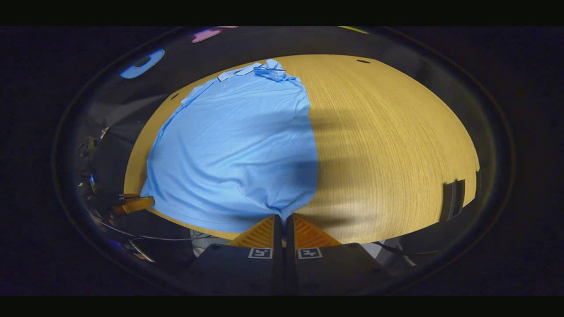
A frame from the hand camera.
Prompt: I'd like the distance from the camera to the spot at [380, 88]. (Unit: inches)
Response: 8.4 inches

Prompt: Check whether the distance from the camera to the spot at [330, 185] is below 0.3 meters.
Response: yep

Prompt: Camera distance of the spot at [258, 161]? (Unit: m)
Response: 0.195 meters

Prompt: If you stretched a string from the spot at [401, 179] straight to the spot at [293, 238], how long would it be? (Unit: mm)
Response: 159 millimeters

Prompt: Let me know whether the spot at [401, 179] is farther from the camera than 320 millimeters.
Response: nope

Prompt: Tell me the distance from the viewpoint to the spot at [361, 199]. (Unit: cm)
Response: 14.2 centimeters

